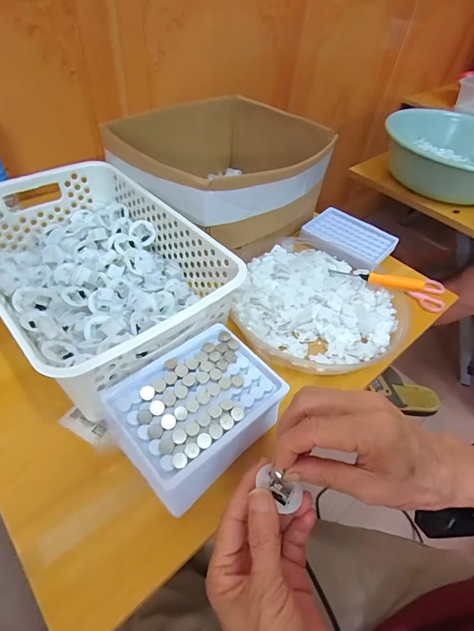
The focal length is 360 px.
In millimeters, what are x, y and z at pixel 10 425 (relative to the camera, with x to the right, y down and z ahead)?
(-216, 105, 343)

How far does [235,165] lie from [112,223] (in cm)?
29.0

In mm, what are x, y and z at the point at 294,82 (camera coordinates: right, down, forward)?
(160, -650, 1002)

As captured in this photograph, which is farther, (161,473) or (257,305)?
(257,305)

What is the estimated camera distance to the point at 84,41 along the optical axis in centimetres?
53.0

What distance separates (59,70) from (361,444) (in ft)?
2.115

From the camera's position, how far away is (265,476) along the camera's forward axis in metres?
0.244

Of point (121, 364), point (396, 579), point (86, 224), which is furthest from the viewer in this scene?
point (86, 224)

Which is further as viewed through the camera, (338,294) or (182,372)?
(338,294)

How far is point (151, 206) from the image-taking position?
442mm

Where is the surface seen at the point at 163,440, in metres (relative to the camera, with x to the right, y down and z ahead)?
(-0.057, 0.096, 0.277)

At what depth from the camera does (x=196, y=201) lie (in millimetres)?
425

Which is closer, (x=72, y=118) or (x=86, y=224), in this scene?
(x=86, y=224)

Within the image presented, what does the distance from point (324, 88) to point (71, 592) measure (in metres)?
1.260

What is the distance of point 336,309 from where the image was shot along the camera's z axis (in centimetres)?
46.5

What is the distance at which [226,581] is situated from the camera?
219mm

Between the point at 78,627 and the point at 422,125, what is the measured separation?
982mm

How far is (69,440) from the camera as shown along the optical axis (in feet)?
1.117

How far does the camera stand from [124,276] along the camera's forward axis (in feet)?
1.404

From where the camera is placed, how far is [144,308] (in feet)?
1.285

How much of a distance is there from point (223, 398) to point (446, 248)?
139.2 centimetres

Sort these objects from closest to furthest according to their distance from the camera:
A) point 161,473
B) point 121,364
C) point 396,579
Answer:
1. point 161,473
2. point 121,364
3. point 396,579

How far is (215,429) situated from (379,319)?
0.285 m
